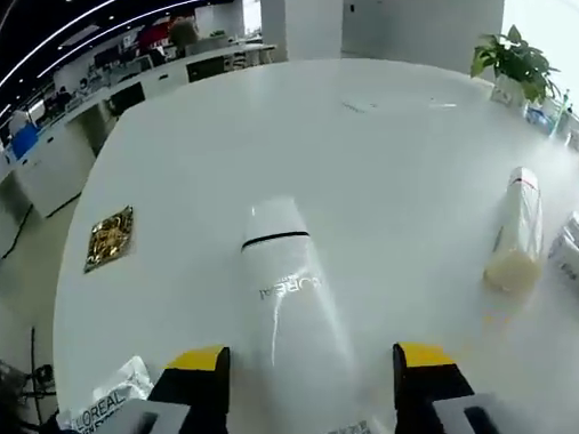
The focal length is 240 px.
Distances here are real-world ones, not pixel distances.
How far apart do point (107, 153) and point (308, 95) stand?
1.301 ft

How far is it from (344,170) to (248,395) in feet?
0.665

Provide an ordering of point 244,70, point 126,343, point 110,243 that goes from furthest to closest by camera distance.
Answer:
1. point 244,70
2. point 110,243
3. point 126,343

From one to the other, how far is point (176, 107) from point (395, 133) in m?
0.451

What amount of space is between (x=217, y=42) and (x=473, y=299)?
369.6cm

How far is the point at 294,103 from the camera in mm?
382

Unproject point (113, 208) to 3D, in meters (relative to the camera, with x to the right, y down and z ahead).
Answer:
(-0.202, -0.015, 0.223)

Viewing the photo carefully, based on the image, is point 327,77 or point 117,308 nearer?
point 117,308

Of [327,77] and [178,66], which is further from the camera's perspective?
[178,66]

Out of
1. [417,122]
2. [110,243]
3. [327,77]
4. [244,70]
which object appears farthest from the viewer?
[244,70]

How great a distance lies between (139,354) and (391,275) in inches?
6.82

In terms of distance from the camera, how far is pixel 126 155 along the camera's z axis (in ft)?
1.049

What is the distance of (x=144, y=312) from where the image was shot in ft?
0.446

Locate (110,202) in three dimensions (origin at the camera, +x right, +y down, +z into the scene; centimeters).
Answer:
(-21.7, -2.2, 23.2)

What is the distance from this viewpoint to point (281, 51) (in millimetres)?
2104

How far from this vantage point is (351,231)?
0.173m

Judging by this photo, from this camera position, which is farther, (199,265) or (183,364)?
(199,265)

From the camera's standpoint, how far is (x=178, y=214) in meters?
0.202

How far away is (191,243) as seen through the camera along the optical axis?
0.176 meters

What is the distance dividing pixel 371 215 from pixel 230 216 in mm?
114

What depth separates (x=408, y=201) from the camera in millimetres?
192

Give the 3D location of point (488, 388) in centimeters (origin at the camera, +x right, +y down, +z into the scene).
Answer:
(11.6, 9.9, 7.6)

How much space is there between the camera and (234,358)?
11.4cm
